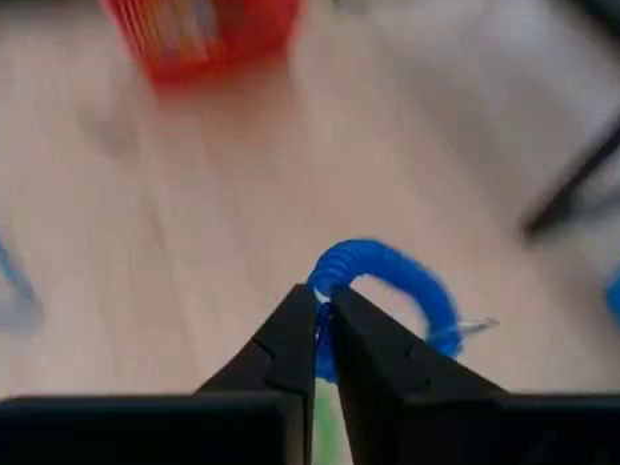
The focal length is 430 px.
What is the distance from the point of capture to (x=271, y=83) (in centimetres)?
39.0

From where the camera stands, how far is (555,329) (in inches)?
11.52

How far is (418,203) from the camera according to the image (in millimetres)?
336

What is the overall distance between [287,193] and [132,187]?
116 millimetres

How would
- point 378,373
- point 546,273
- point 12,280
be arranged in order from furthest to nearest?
1. point 546,273
2. point 12,280
3. point 378,373

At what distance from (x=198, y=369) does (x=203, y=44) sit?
26.0cm

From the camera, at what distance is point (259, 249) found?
300 mm

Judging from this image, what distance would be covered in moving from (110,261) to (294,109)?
7.74 inches

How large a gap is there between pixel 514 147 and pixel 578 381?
0.635 feet

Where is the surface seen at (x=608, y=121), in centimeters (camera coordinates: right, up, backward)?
(27.0, 10.1, -40.6)

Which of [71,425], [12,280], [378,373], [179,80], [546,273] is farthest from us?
[179,80]

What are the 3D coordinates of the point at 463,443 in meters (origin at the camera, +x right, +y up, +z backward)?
(0.015, -0.021, -0.044)

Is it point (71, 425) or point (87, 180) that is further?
point (87, 180)

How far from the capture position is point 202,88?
0.378 meters

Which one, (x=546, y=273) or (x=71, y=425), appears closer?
(x=71, y=425)

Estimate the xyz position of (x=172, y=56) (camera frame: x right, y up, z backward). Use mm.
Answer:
(-114, 146, -350)

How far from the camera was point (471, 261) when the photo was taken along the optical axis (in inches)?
12.35

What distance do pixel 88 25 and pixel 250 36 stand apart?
178 mm

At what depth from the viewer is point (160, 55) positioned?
348 millimetres

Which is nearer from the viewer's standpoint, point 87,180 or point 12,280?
point 12,280

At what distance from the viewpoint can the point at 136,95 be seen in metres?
0.366

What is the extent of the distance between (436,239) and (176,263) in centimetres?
18.5

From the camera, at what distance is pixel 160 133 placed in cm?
34.6
